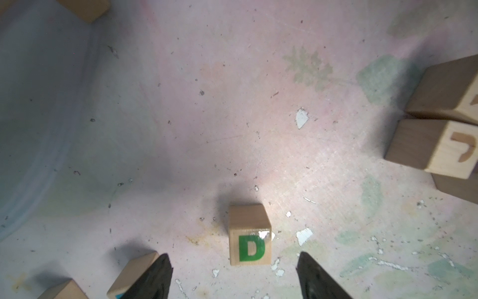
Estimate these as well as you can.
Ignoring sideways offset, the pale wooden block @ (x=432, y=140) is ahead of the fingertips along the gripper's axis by 3.4 cm.
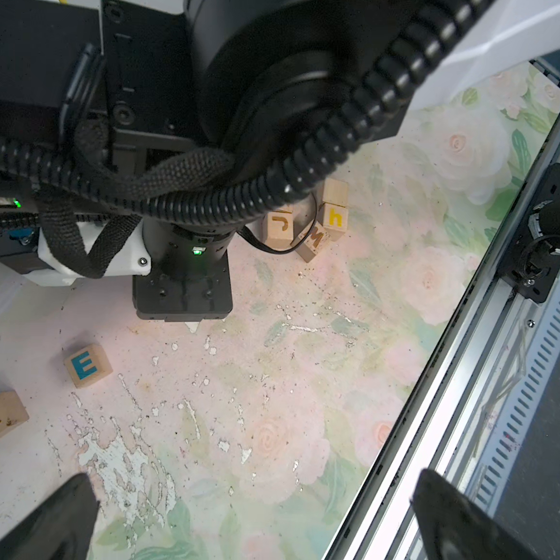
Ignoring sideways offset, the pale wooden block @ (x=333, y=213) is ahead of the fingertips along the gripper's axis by 30.3 cm.
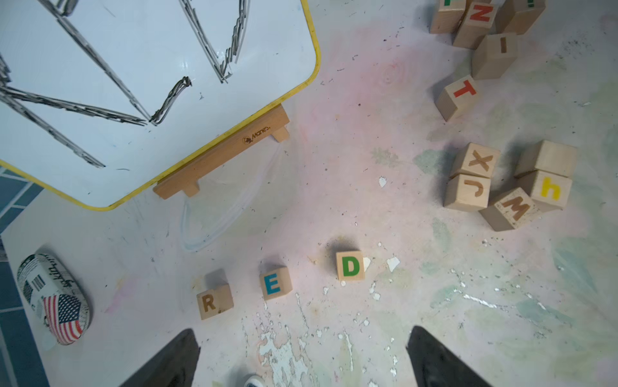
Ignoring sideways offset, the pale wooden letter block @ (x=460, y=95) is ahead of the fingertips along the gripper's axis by 20.4 cm.
